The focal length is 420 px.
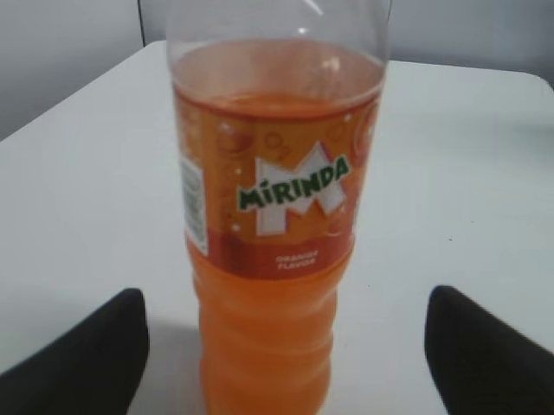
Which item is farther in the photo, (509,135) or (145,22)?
(145,22)

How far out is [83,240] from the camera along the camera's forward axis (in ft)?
0.968

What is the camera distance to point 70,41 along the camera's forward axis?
60.0cm

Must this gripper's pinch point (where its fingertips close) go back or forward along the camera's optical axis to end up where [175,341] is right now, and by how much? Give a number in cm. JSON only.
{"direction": "forward", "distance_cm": 11.6}

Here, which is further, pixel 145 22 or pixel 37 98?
pixel 145 22

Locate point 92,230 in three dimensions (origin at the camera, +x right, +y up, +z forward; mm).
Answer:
(-131, -26, 304)

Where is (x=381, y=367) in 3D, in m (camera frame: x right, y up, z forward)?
(0.056, -0.094, 0.232)

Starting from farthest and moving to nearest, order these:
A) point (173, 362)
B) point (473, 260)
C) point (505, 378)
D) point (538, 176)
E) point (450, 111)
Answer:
point (450, 111) → point (538, 176) → point (473, 260) → point (173, 362) → point (505, 378)

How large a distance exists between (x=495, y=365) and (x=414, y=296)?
194 millimetres

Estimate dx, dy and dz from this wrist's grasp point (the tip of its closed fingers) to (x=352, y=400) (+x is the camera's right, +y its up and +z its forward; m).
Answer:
(0.035, -0.070, 0.097)

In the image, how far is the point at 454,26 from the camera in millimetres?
645

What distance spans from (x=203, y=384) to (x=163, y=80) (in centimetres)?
42.4

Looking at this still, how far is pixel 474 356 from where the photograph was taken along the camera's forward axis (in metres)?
0.094

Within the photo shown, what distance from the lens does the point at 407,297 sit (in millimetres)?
271

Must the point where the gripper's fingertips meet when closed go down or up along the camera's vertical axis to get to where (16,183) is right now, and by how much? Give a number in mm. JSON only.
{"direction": "up", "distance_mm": 43}

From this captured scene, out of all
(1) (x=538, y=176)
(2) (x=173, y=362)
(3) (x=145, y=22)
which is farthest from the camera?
(3) (x=145, y=22)

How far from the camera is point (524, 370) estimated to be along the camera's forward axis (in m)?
0.078

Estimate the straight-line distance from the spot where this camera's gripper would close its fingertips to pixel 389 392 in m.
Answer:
0.133

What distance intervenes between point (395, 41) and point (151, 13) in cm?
40.6

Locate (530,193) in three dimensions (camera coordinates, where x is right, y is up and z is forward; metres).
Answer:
(0.217, 0.000, 0.369)

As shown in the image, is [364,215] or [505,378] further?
[364,215]

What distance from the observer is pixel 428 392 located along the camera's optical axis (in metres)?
0.222

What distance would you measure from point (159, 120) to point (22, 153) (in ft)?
0.432

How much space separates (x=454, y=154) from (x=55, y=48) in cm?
52.3

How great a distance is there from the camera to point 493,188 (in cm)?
37.6

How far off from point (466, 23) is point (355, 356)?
0.581 m

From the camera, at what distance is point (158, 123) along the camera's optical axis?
45.0cm
